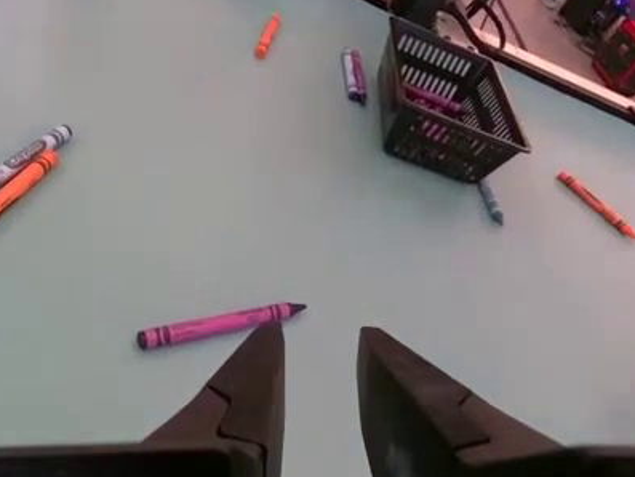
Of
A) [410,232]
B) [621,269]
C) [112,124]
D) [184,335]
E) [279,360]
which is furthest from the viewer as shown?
[621,269]

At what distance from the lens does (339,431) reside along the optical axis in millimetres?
232

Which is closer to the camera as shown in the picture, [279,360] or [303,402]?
[279,360]

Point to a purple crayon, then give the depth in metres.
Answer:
[216, 324], 0.243 metres

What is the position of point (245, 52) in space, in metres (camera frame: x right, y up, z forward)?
(-0.062, 0.158, 0.442)

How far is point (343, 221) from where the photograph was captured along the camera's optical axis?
34.2 centimetres

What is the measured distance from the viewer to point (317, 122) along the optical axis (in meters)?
0.411

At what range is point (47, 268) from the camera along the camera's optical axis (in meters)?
0.230

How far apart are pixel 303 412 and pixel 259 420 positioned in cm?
17.4

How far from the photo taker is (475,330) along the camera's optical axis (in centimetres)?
32.1

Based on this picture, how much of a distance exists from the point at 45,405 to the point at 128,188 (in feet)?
0.441

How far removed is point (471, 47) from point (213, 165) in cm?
42.0

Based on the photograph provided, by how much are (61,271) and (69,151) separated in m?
0.087

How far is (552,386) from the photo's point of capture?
0.314m

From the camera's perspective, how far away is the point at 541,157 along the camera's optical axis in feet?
1.750

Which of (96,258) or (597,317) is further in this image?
(597,317)

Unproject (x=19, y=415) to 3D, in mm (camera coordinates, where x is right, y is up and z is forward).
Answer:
(-112, -66, 182)

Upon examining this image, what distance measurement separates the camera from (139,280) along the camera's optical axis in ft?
0.808
